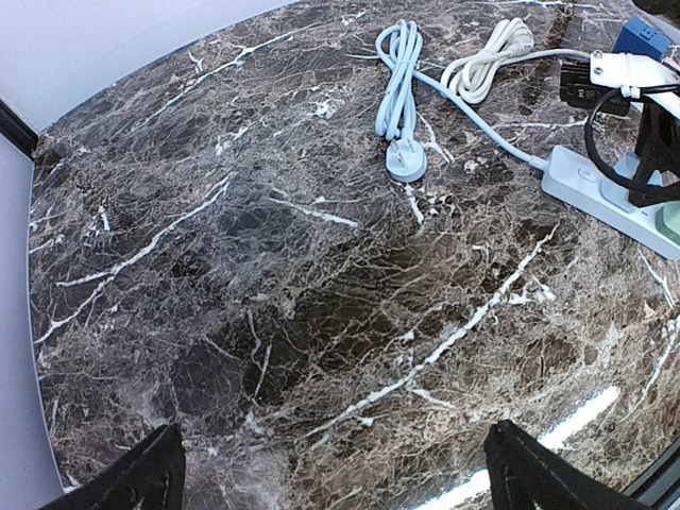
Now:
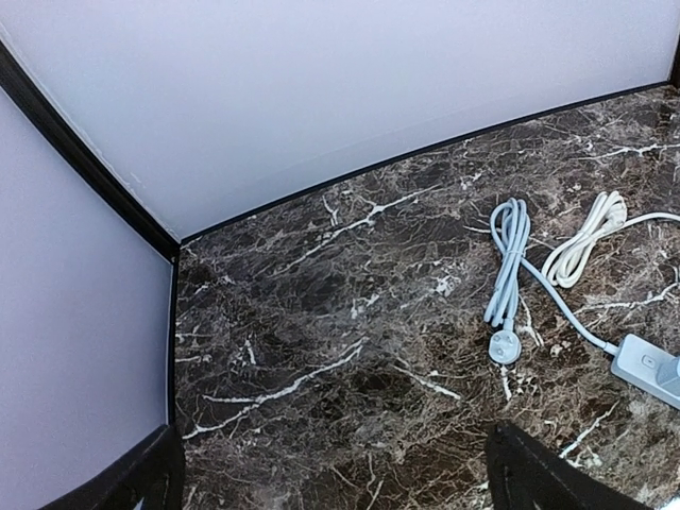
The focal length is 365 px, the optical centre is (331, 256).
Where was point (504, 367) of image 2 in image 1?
[408, 185]
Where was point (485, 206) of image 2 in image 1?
[369, 37]
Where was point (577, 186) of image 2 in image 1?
[475, 22]
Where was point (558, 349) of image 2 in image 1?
[473, 165]
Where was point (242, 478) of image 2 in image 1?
[104, 375]
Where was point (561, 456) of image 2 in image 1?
[502, 289]
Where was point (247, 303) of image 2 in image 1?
[101, 167]
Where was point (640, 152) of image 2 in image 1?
[543, 4]
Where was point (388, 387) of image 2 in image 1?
[264, 223]
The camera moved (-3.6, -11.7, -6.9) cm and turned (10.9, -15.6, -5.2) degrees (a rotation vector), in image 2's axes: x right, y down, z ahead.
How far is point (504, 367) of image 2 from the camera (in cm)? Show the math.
Match in image 1: (408, 185)
Lens distortion: too large to triangulate
Depth by eye: about 36.0 cm
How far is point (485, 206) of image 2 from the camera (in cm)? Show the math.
Match in image 1: (369, 37)
Lens distortion: too large to triangulate
Depth by eye: about 48.4 cm
